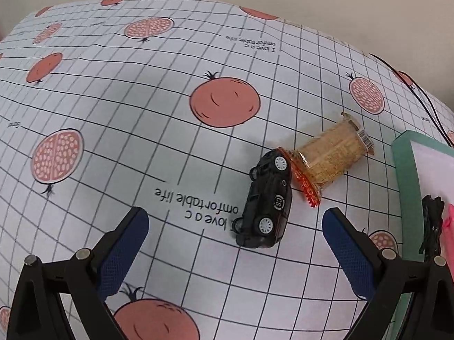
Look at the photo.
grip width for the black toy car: 3.1 centimetres
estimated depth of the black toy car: 12.2 centimetres
